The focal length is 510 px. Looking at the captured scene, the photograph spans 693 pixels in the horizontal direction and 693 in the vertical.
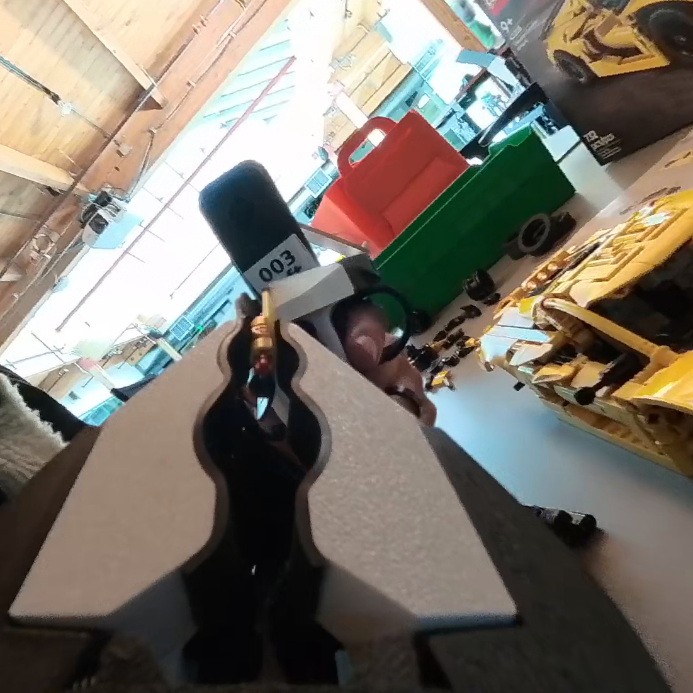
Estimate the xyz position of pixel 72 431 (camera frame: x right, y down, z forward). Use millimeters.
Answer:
(-215, 67, 363)

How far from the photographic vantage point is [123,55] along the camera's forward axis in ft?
12.941

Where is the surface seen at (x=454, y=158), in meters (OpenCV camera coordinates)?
(0.237, -0.435, 1.285)

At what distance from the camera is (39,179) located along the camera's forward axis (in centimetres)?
418.6

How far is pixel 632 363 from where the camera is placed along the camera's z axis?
0.219m

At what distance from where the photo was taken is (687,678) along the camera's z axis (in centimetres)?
15.6

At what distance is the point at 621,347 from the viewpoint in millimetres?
248

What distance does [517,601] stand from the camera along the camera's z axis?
67mm

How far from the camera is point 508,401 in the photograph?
37.2 cm

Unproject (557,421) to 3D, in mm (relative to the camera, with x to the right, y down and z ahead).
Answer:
(117, 45, 312)

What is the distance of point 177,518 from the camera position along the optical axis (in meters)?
0.072

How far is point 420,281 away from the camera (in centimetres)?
70.8
